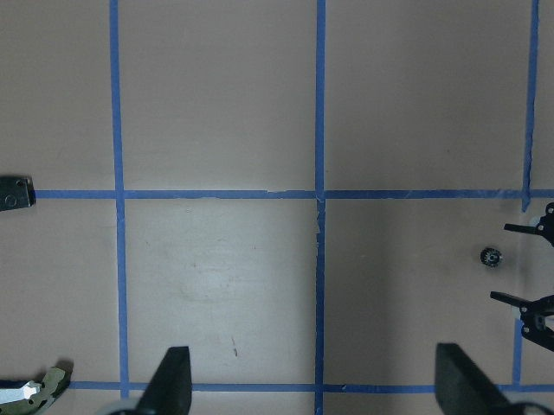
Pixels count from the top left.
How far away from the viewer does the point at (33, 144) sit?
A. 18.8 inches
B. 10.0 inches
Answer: A
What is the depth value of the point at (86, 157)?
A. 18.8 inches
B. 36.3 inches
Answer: A
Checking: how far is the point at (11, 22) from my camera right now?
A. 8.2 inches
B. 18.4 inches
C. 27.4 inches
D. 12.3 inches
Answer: B
